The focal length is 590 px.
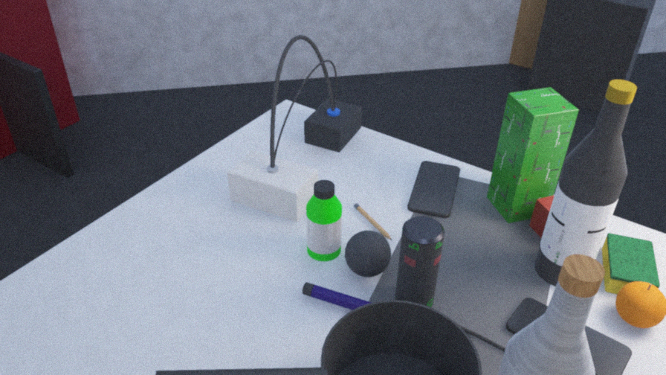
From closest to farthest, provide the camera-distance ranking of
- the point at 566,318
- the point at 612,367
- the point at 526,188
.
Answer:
the point at 566,318, the point at 612,367, the point at 526,188

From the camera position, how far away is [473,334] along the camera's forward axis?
2.535 ft

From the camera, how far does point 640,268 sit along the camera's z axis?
83.3 cm

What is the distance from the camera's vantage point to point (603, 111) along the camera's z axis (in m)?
0.71

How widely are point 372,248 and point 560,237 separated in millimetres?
254

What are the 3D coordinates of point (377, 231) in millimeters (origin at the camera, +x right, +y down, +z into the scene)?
(70, 69, 941)

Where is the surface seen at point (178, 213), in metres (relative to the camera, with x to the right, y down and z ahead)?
(-0.252, 0.043, 0.970)

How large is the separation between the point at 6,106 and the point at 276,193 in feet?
6.35

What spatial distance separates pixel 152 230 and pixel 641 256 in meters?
0.73

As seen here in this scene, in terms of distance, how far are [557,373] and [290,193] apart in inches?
20.65

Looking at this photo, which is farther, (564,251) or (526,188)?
(526,188)

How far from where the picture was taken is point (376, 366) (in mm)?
731

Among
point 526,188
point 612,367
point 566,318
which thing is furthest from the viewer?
point 526,188

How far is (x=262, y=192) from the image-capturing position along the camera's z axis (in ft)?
3.12

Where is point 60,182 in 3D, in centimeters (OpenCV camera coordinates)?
(-109.5, -1.9, 238.3)

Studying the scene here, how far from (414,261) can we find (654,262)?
1.208ft

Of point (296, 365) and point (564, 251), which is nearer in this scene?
point (296, 365)

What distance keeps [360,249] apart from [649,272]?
0.40 meters

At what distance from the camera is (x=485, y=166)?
98.76 inches

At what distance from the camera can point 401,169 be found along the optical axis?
1.08 metres

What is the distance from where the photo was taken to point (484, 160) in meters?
2.54

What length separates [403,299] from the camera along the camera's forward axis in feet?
2.60

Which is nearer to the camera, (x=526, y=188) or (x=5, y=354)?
(x=5, y=354)
